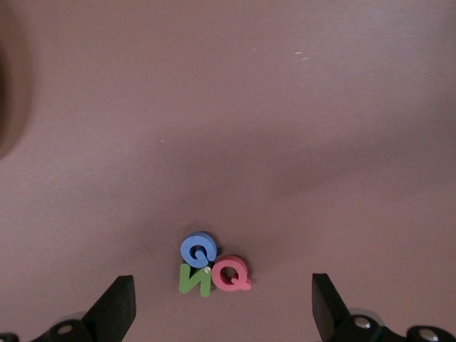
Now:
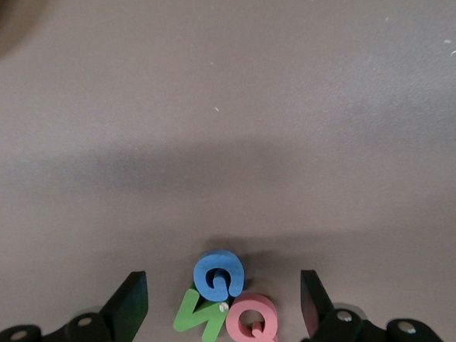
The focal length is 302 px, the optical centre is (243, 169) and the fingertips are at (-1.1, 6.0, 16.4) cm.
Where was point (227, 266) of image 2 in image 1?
[202, 243]
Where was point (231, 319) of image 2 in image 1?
[215, 276]
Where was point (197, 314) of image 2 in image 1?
[192, 279]
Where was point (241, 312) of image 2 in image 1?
[220, 269]
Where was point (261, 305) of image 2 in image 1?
[232, 261]
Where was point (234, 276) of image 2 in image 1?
[208, 248]
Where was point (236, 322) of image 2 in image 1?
[219, 277]
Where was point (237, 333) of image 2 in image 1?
[221, 284]
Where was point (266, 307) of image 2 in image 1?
[235, 262]
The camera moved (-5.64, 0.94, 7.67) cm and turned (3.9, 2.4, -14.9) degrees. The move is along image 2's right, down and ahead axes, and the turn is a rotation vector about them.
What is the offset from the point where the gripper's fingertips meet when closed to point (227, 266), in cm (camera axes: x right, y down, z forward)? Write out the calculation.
Same point in image 1: (202, 243)
Lens distortion: small
Without the rotation = (202, 243) rotated by (-3.9, -2.4, 14.9) degrees = (167, 250)
Parallax in x = 167 - 227 = -60 px
Pixels from centre = 167 - 243 = -76 px
Depth = (focal length · move right - pixels from centre · move ahead) / parallax = (302 · (-5.64) - (-76) · 7.67) / (-60) = (-1703.28 - (-582.92)) / (-60) = -1120.36 / (-60) = 18.7 cm
Right of the camera = (x - centre x) · depth / focal length = (227 - 243) · 18.7 / 302 = -1.0 cm
Down from the camera = (y - centre y) · depth / focal length = (266 - 169) · 18.7 / 302 = 6.0 cm
Offset = (right, down, depth) - fingertips = (-1.0, 6.0, 18.7) - (-1.1, 6.0, 16.4) = (0.1, 0.0, 2.3) cm
Between the fingers? no
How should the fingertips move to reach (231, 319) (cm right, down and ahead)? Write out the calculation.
Same point in image 1: (215, 276)
Lens distortion: small
Without the rotation = (215, 276) rotated by (-3.9, -2.4, 14.9) degrees = (171, 287)
Parallax in x = 171 - 231 = -60 px
Pixels from centre = 171 - 243 = -72 px
Depth = (focal length · move right - pixels from centre · move ahead) / parallax = (302 · (-5.64) - (-72) · 7.67) / (-60) = (-1703.28 - (-552.24)) / (-60) = -1151.04 / (-60) = 19.2 cm
Right of the camera = (x - centre x) · depth / focal length = (231 - 243) · 19.2 / 302 = -0.8 cm
Down from the camera = (y - centre y) · depth / focal length = (319 - 169) · 19.2 / 302 = 9.5 cm
Offset = (right, down, depth) - fingertips = (-0.8, 9.5, 19.2) - (-1.1, 6.0, 16.4) = (0.3, 3.5, 2.8) cm
Between the fingers? no
